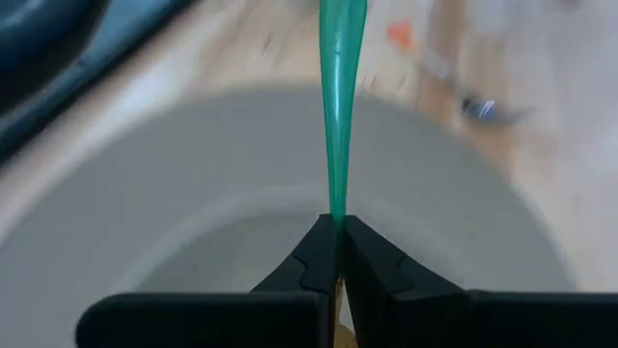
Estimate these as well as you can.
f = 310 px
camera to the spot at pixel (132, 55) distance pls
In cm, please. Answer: 36.9
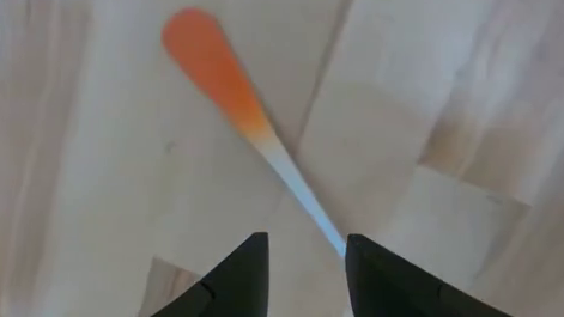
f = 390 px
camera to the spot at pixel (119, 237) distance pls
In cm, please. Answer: 17.4
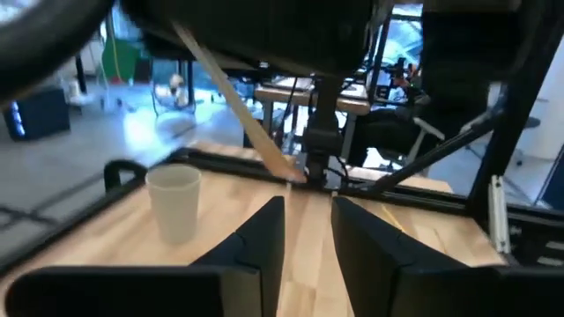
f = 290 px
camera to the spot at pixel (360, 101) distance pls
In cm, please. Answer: 202.8
